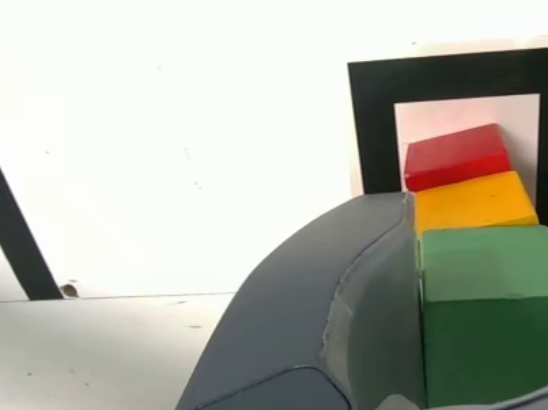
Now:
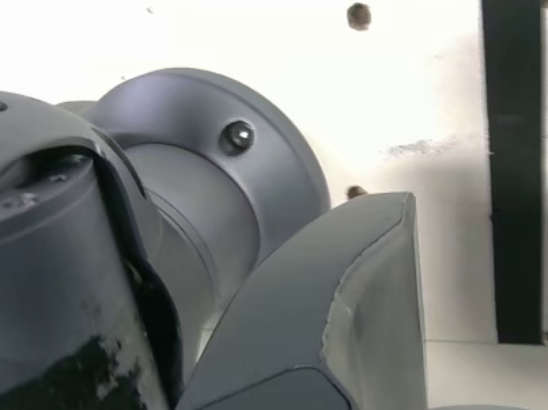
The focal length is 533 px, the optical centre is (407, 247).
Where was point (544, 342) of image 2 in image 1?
[63, 296]
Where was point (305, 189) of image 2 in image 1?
out of view
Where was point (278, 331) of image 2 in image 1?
on the gripper
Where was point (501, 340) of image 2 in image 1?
[30, 297]
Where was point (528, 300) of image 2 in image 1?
[33, 261]
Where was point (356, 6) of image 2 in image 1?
out of view
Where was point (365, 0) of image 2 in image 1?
out of view
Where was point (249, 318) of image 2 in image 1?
on the gripper
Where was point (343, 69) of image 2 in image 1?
out of view
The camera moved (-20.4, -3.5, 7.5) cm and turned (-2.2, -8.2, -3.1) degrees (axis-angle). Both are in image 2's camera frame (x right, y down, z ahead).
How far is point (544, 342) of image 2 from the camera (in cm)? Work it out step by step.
Match in image 1: (63, 296)
Lens distortion: small
With the camera's turn undone = (63, 296) rotated by (2.2, 8.2, 3.1) degrees = (162, 257)
Disparity in x = 162 - 544 = -382 px
Pixels from centre = 162 - 407 = -245 px
Depth = (focal length * move right - pixels from centre * move ahead) / disparity = (533 * (-20.4) - (-245) * 7.5) / (-382) = (-10873.2 - (-1837.5)) / (-382) = -9035.7 / (-382) = 23.7 cm
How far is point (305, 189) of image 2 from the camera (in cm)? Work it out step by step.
Match in image 1: out of view, so can't triangulate
Estimated depth ~ 20.7 cm
